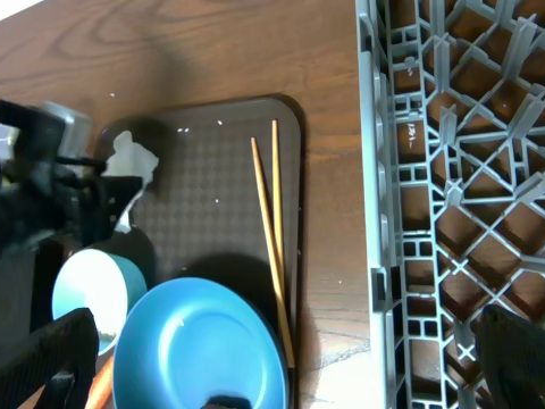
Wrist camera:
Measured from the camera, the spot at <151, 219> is 463 mm away.
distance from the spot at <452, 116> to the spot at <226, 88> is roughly 277 mm
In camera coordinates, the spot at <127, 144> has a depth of 476 mm.
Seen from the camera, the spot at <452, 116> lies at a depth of 247 mm.
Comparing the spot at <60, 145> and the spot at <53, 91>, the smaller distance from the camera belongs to the spot at <60, 145>.
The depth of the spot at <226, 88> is 443 mm.
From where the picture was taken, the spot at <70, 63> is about 573 mm away.
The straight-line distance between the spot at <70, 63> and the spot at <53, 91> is 52 mm.
